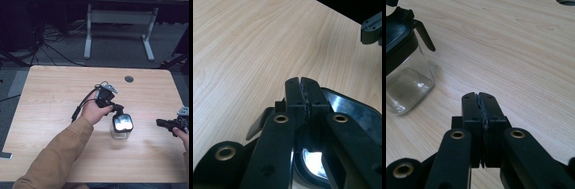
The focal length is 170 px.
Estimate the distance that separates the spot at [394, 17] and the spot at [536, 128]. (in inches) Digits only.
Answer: 7.5
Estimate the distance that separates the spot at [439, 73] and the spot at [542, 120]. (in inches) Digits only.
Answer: 5.9
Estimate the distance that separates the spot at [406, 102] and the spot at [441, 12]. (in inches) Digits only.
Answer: 8.7
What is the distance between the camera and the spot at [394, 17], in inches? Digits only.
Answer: 6.8
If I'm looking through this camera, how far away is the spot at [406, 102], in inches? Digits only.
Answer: 8.4
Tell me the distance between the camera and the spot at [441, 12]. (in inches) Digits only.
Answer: 13.6
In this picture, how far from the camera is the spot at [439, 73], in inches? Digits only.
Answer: 9.7
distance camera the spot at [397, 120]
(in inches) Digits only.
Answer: 8.0
